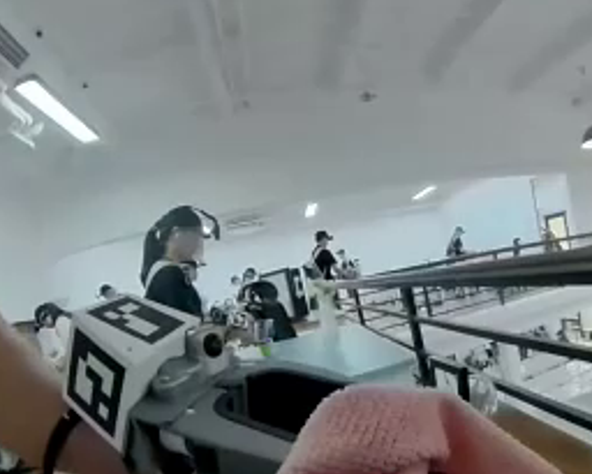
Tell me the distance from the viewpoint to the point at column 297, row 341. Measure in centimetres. That's 208.7 centimetres.
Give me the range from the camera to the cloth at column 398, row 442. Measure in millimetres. Approximately 86 millimetres.
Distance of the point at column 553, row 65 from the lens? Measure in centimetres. 380.1 centimetres or so.
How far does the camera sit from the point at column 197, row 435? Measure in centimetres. Maybe 17.4 centimetres.
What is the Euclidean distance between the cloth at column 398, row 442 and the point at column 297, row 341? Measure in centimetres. Around 207.8 centimetres.
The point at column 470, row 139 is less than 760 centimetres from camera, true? Yes
